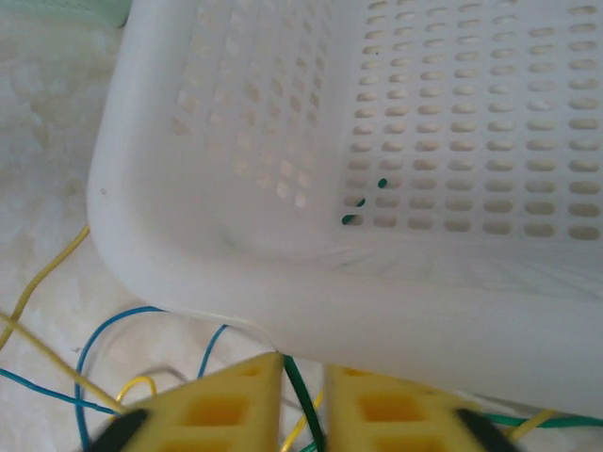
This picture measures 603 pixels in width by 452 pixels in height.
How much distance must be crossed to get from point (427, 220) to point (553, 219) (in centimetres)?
5.1

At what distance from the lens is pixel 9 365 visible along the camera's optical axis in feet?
0.79

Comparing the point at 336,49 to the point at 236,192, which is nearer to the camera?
the point at 236,192

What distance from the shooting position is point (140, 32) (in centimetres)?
11.2

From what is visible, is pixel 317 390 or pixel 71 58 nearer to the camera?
pixel 317 390

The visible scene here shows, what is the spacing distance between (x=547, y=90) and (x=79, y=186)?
0.28 meters

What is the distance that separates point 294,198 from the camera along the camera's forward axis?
163 mm

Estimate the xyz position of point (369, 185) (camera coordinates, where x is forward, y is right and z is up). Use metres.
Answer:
(0.187, 0.034, 0.023)

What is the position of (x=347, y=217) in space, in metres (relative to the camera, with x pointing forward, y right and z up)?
(0.187, 0.023, 0.006)

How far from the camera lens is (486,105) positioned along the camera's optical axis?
17.4 cm

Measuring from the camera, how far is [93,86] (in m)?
0.28

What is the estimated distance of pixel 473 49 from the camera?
182 mm

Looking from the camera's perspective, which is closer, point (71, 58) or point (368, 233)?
point (368, 233)

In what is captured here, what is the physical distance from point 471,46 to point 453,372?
177mm

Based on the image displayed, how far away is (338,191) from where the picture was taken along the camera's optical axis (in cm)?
19.1

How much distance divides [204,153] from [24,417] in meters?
0.23

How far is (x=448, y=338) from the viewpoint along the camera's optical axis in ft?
0.21

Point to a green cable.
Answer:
[300,391]
